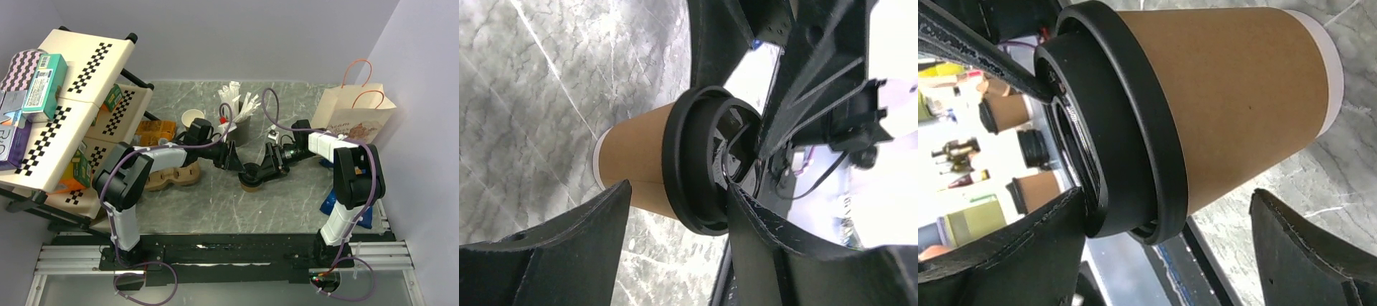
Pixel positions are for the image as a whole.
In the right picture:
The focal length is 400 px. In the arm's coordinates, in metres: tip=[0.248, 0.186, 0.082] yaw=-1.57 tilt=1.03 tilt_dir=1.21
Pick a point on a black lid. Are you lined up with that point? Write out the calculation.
Black lid: at (1146, 110)
Where the gripper would land, going straight down: (1315, 139)
Offset right in the picture ≈ 0.016 m, after correcting for the viewing angle (in raw pixels, the point is left of the landing spot)
Offset up in the picture ≈ 0.047 m
Picture right, in the arm's axes = (cos(yaw), sin(yaw)) = (cos(-1.57), sin(-1.57)) = (0.001, -1.000)
Picture up, in the arm's axes = (-sin(yaw), cos(yaw)) = (1.000, 0.001)
Move = offset right × picture right + offset up × picture up = 0.016 × (0.001, -1.000) + 0.047 × (1.000, 0.001) = (0.047, -0.016) m
Goal = tip + move = (0.248, 0.186) + (0.047, -0.016) = (0.295, 0.170) m
Length of the move = √(0.047² + (-0.016)²) = 0.050 m
Lined up (within 0.02 m)? 0.050 ≥ 0.02, so no
